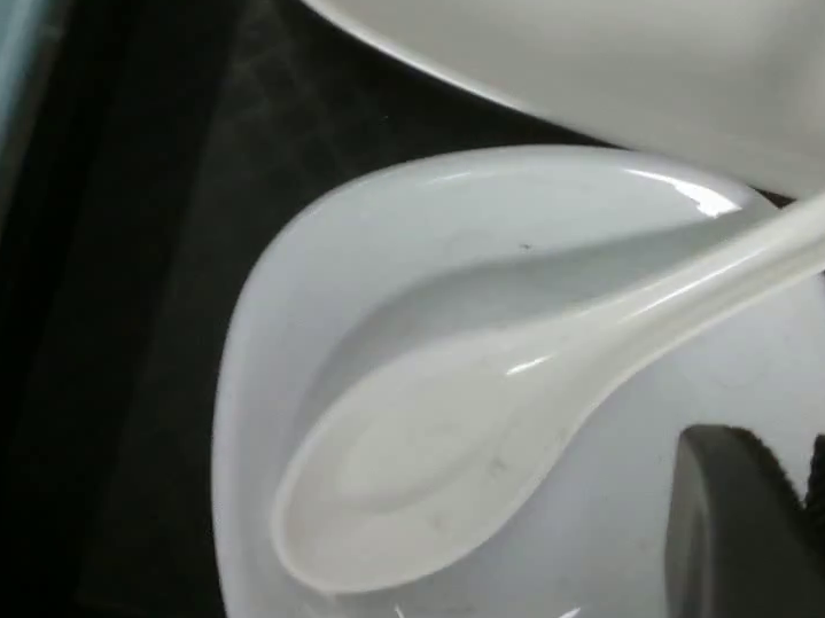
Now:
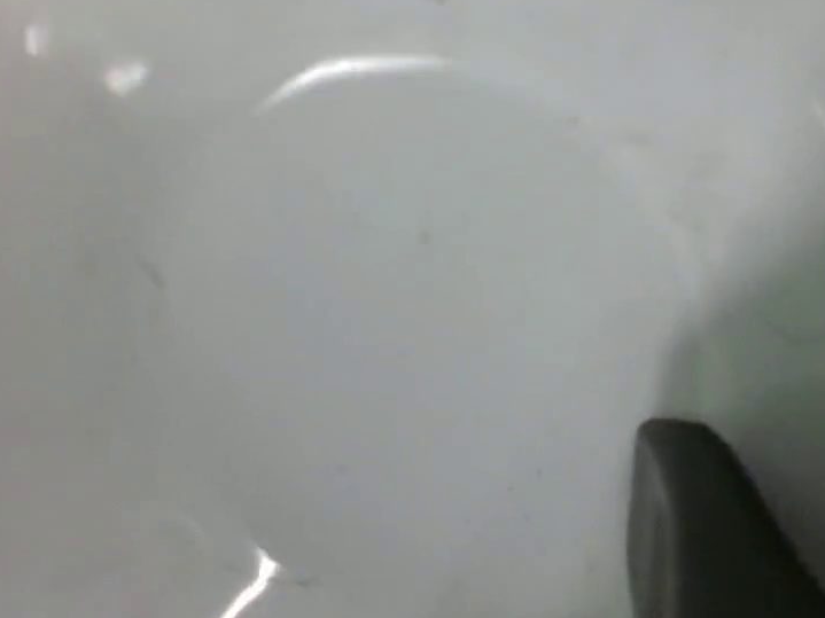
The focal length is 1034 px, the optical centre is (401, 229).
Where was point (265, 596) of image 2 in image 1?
out of view
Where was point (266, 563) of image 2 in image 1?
out of view
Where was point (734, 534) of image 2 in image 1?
on the gripper
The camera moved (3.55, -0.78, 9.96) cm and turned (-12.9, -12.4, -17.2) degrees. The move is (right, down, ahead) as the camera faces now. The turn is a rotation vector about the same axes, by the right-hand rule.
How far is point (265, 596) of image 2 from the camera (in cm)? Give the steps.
Same point in image 1: out of view, so can't triangulate
Depth ≈ 14.5 cm
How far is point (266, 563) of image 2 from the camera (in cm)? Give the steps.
Same point in image 1: out of view, so can't triangulate
Depth ≈ 14.5 cm
